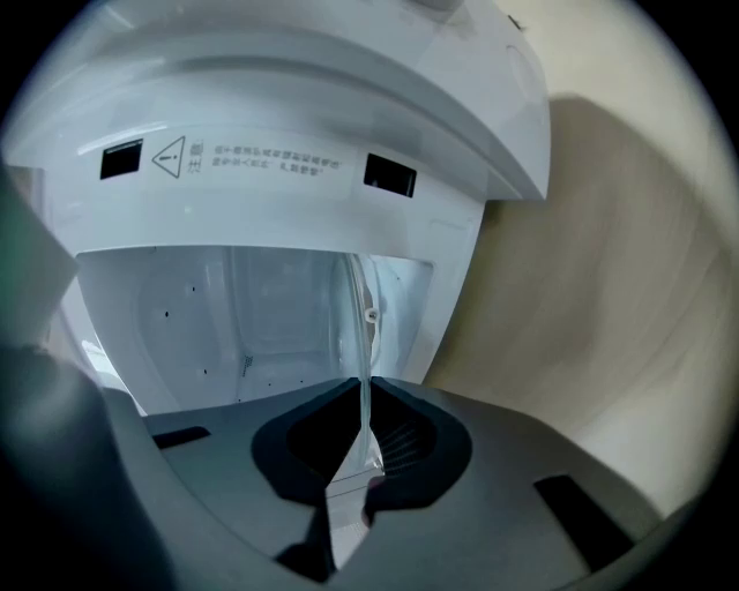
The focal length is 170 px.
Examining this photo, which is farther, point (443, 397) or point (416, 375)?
point (416, 375)

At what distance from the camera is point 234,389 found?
237mm

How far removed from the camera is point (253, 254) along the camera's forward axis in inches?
10.75

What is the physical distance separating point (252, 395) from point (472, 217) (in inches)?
15.65

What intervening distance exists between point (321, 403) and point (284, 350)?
339 mm

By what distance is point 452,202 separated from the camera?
74 mm

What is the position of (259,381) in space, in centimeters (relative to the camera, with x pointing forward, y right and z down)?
(29.4, -21.6, 17.5)

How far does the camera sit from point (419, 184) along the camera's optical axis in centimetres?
6.4

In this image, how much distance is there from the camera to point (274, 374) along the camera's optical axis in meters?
0.323

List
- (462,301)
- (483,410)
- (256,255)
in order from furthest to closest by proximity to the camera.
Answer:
(256,255), (462,301), (483,410)

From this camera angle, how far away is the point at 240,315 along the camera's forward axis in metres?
0.296

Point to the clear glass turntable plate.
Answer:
(357, 335)

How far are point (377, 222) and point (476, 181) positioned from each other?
0.164 feet

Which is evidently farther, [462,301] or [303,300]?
[303,300]

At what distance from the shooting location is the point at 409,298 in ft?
0.404

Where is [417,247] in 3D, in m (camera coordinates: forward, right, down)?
(0.078, 0.023, -0.022)

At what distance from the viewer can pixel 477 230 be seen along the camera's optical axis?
0.296ft

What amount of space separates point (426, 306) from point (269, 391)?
34.5 centimetres
